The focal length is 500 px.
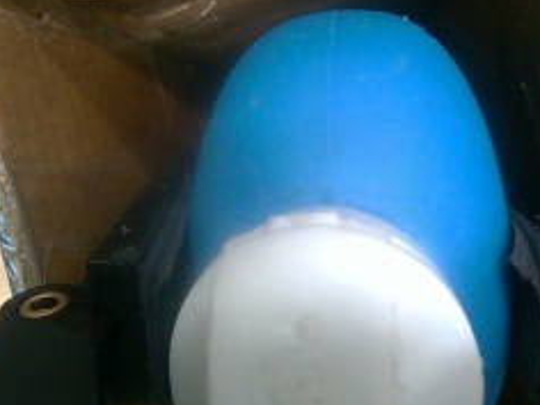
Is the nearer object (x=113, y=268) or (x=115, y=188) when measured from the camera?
(x=113, y=268)

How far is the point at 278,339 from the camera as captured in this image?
63mm

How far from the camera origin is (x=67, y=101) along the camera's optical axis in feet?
0.35

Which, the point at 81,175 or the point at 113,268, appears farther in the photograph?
the point at 81,175

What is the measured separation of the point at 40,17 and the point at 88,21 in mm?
19

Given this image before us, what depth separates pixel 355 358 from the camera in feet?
0.20

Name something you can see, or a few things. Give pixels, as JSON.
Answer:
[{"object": "white screw cap", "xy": [346, 243]}]

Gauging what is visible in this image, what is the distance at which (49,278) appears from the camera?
7.5 centimetres

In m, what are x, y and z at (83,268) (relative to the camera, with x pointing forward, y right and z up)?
(0.085, -0.031, -0.011)

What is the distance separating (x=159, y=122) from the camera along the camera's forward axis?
0.482 feet

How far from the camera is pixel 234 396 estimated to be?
0.06 m

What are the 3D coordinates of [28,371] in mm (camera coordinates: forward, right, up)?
(63, -30, -21)

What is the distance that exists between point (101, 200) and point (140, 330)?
0.04m

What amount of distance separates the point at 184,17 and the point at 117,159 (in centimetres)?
5.2

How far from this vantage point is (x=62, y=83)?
10.7 centimetres

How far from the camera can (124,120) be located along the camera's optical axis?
12.9cm

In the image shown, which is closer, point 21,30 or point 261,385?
point 261,385

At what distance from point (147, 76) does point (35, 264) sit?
0.271ft
